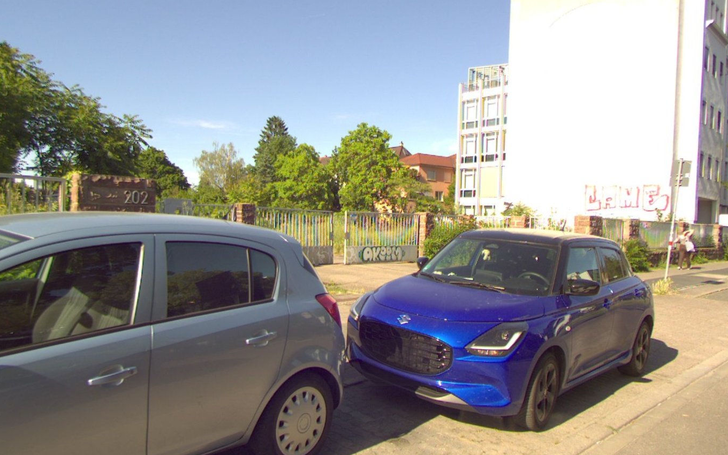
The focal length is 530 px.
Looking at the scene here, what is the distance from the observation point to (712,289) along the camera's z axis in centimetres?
1473

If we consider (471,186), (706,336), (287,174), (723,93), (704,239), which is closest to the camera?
(706,336)

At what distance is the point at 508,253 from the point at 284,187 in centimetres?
6701

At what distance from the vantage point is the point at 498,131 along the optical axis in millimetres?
57568

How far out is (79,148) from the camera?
13804 mm

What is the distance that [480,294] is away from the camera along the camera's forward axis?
4486 millimetres

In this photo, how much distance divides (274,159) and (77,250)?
251 feet

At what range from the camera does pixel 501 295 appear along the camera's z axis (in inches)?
177

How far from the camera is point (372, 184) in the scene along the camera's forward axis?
65039 millimetres

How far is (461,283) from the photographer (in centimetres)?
487

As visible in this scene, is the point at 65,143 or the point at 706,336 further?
the point at 65,143

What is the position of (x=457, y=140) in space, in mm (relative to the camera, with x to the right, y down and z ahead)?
(10116, -9140, 60159)

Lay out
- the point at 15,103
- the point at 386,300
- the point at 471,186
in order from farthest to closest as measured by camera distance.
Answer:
the point at 471,186
the point at 15,103
the point at 386,300

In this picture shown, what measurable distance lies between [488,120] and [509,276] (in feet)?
186

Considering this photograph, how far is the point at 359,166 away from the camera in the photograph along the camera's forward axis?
2552 inches

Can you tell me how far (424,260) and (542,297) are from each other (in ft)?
4.81

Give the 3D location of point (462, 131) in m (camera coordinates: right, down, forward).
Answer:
(10.55, -10.05, 60.12)

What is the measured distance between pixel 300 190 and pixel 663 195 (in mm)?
43598

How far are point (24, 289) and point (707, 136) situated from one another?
1806 inches

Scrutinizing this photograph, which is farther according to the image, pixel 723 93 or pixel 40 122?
pixel 723 93

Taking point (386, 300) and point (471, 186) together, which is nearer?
point (386, 300)

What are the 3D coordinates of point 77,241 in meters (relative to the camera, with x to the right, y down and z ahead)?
(-1.31, 0.06, 2.29)

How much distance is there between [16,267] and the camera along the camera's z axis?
6.77 ft
